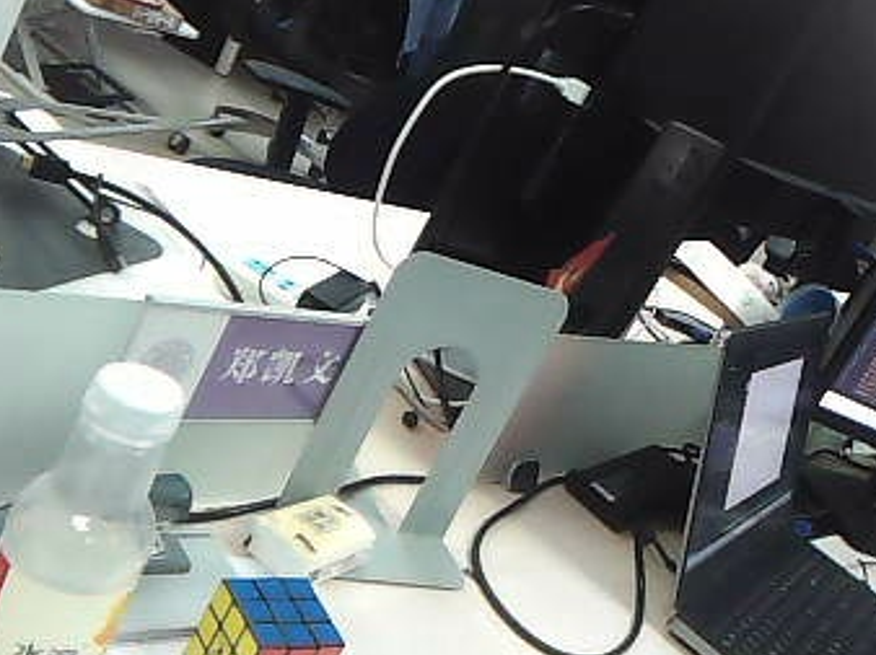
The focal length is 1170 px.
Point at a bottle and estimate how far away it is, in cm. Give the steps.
Position in the image: (55, 581)
Edges: (1, 537), (133, 590)
Span in the image = √((133 − 1)² + (590 − 537)²) = 142 px
Actual span ≈ 6.2 cm
Distance = focal length × actual span / span in the image = 1170 × 6.2 / 142 = 51.1 cm
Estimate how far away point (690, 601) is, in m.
1.028
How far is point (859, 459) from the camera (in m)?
1.782
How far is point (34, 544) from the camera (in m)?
0.522
